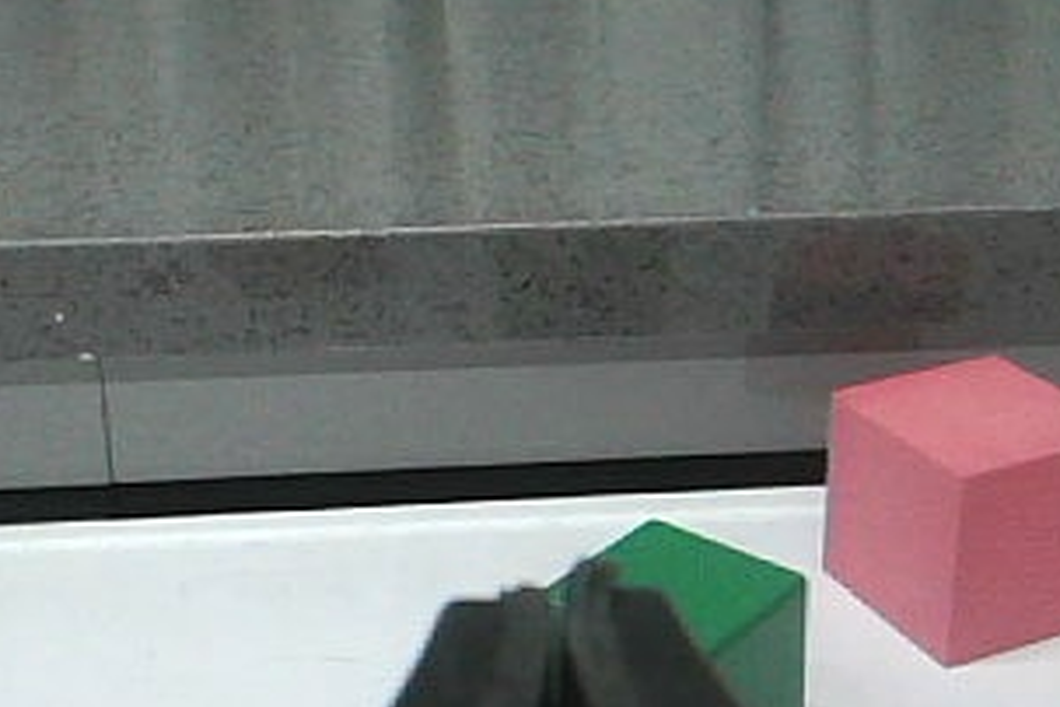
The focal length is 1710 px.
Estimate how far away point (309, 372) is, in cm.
55.0
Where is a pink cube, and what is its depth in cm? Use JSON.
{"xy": [981, 481], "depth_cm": 45.0}
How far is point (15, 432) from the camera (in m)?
0.552
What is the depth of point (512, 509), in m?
0.559
